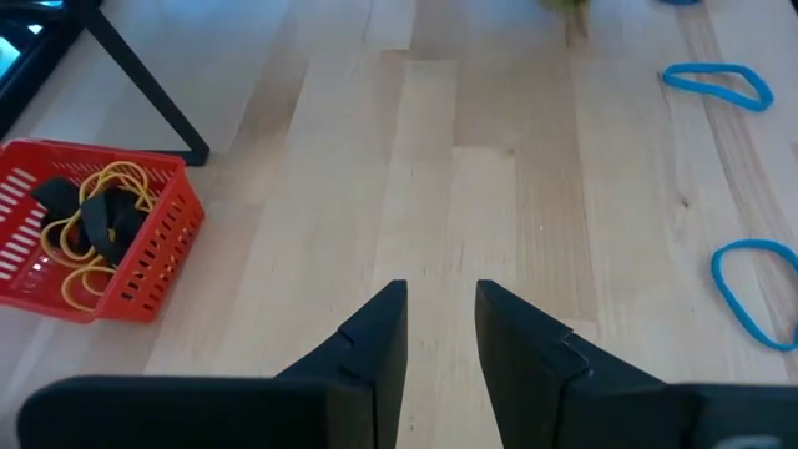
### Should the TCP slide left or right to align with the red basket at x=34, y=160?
left

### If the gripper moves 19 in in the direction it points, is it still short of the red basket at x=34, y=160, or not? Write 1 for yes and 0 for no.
0

